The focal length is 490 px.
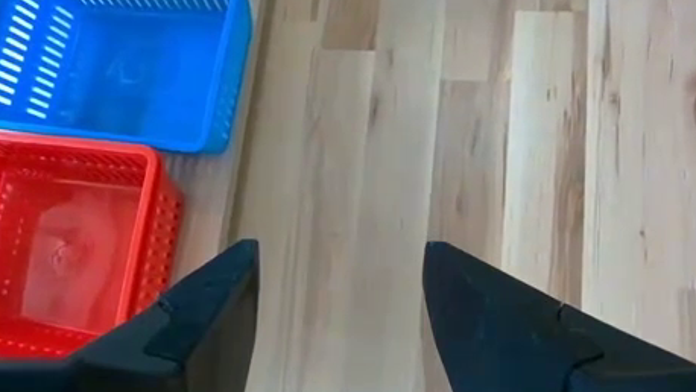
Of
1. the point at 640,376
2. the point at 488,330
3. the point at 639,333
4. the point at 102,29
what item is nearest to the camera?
the point at 640,376

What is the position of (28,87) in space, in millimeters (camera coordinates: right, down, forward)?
(-203, -69, 292)

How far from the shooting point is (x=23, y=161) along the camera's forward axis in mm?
278

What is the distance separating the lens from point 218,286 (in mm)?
79

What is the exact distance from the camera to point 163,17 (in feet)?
1.037

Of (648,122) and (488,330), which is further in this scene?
(648,122)

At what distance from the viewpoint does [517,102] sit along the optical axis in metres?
0.316

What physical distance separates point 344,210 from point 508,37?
0.506 ft

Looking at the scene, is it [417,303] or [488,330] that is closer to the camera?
[488,330]

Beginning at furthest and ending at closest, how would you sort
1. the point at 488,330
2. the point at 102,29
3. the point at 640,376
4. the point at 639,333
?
the point at 102,29, the point at 639,333, the point at 488,330, the point at 640,376

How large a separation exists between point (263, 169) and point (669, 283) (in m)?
0.247

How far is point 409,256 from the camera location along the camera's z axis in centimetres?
30.8

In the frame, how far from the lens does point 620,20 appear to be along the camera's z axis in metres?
0.316

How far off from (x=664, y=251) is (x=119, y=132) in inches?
13.22

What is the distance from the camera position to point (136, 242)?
0.219 m

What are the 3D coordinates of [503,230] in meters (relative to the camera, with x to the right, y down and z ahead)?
(0.092, 0.020, 0.304)

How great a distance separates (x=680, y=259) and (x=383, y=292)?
16.5 cm

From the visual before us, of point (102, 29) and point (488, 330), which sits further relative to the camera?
point (102, 29)

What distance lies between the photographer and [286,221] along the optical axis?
32.2 centimetres

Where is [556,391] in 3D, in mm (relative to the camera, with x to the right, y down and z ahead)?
(26, 24, 65)

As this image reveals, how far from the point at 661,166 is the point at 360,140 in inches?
6.93

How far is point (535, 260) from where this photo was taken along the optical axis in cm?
29.9

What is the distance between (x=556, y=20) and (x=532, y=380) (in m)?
0.306
